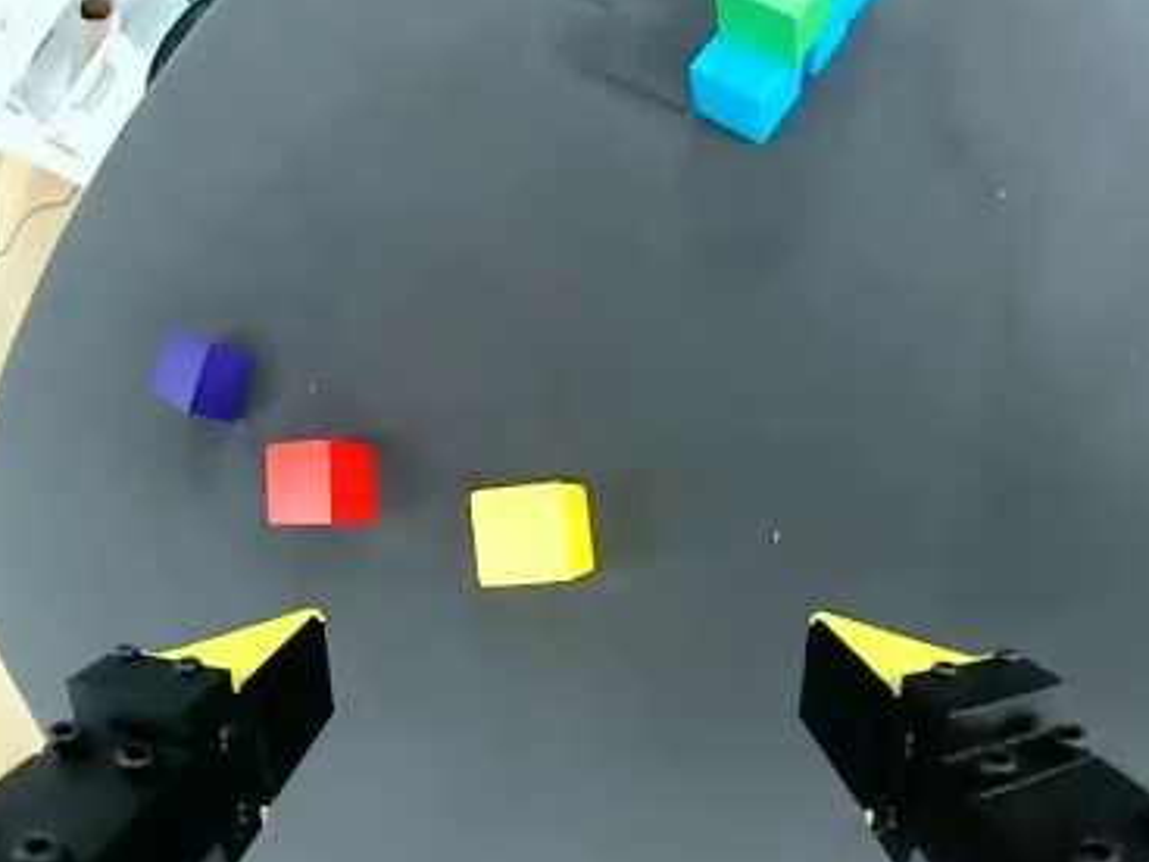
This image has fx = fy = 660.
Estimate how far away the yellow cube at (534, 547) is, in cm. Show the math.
Real size ≈ 3.0 cm
Edges: (528, 486), (538, 585)
Apparent size = sqrt((538 - 528)^2 + (585 - 486)^2) = 100 px
Distance = focal length * real size / apparent size = 660 * 3.0 / 100 = 19.8 cm
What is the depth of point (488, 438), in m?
0.234
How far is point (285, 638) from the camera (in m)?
0.093
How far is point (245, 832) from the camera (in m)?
0.068
